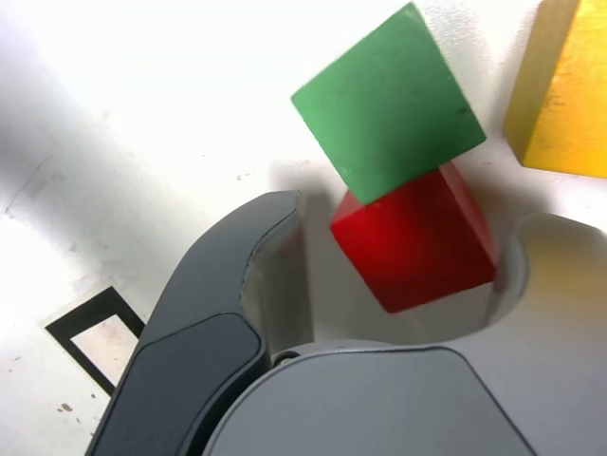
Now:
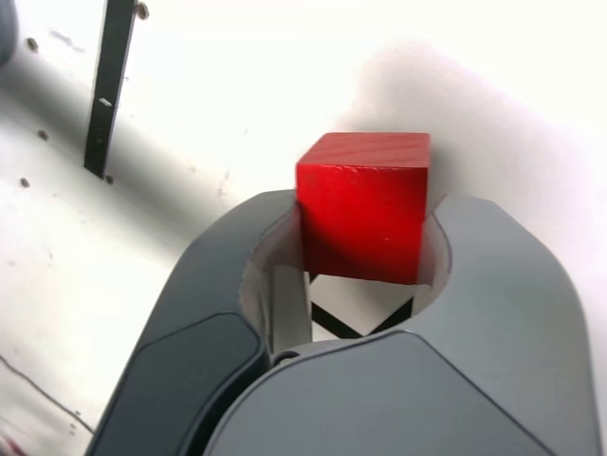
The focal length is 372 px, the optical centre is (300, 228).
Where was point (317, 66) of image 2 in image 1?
[99, 162]
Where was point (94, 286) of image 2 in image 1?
out of view
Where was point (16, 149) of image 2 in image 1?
out of view
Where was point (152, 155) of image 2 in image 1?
out of view
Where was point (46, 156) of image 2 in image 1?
out of view
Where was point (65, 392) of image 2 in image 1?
out of view
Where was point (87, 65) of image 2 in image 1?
out of view
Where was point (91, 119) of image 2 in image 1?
out of view
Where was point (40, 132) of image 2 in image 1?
out of view
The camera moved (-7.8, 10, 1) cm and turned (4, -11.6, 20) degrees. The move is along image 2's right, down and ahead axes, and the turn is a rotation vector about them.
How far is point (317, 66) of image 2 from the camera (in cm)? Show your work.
Same point in image 1: (99, 162)
Lens distortion: small
Without the rotation = (99, 162) rotated by (-4, 11.6, -20) degrees = (182, 246)
Disparity in y = 246 − 66 = 180 px
Pixels from centre = 246 − 228 = 18 px
Depth = (focal length × move down − pixels from centre × move ahead) ÷ disparity = (372 × 10 − 18 × 1) ÷ 180 = (3720 − 18) ÷ 180 = 3702 ÷ 180 = 20.6 cm
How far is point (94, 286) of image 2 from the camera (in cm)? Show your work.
Same point in image 1: out of view, so can't triangulate
Estimated depth ≈ 38.5 cm
